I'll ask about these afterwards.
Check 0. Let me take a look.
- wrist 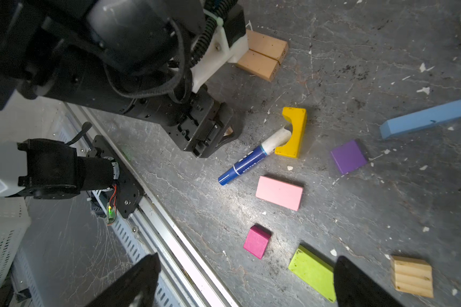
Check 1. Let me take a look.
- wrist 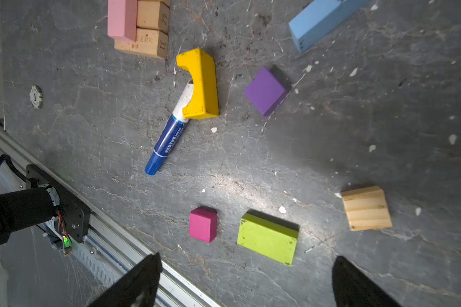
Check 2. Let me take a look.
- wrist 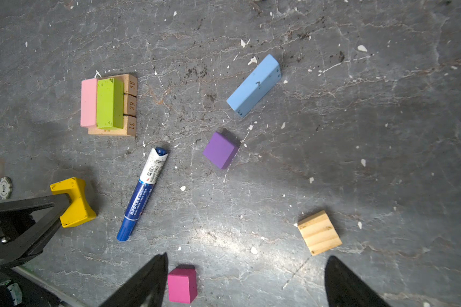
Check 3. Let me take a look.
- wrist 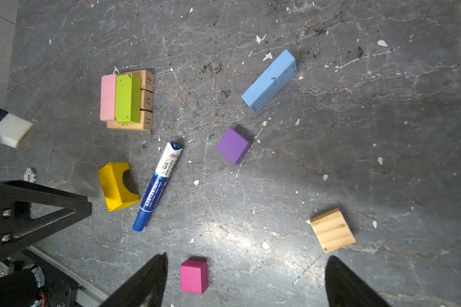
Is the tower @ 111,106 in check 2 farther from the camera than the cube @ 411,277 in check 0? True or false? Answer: True
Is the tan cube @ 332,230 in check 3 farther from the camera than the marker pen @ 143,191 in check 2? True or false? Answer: False
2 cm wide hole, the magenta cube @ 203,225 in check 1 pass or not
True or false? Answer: False
